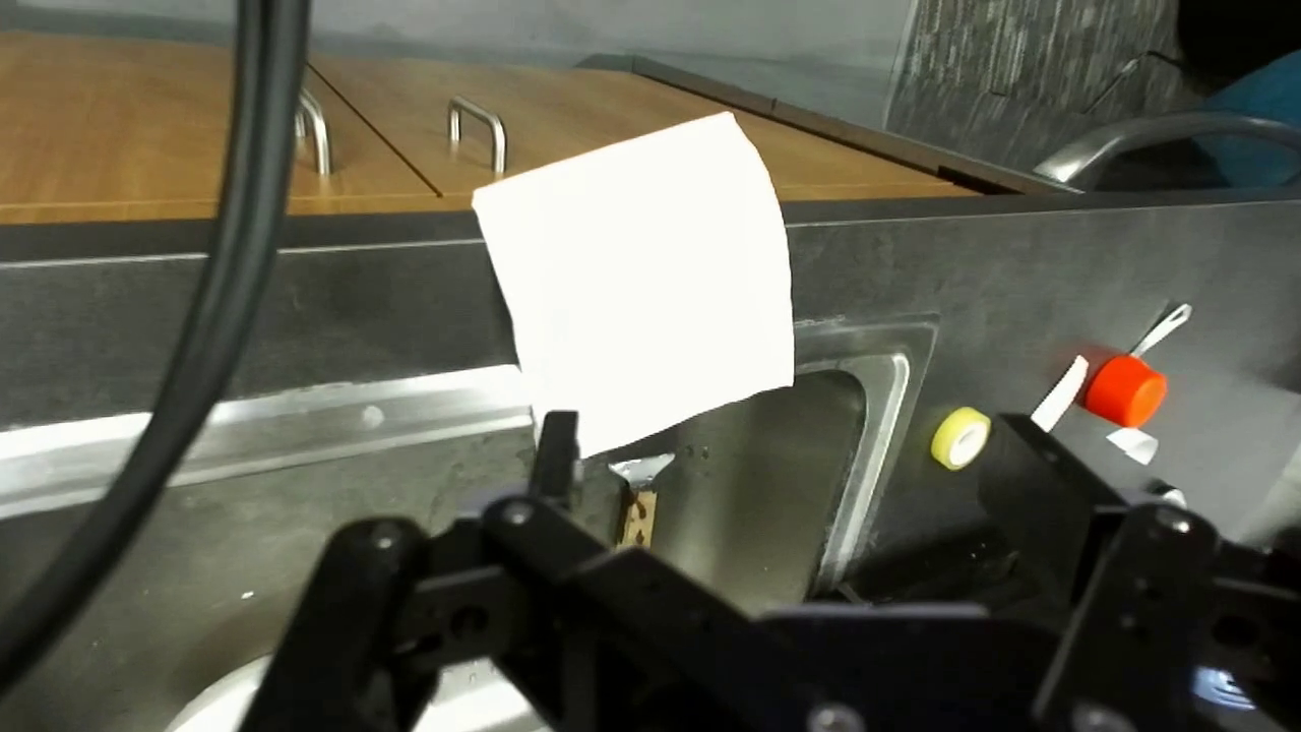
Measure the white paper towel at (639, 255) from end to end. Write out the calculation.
Real size ≈ 14.3 cm
Opposite edges: (607, 148), (688, 417)
Size in the image = sqrt((688 - 607)^2 + (417 - 148)^2) = 281 px
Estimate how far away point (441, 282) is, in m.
0.29
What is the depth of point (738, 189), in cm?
36.1
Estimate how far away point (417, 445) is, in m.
0.31
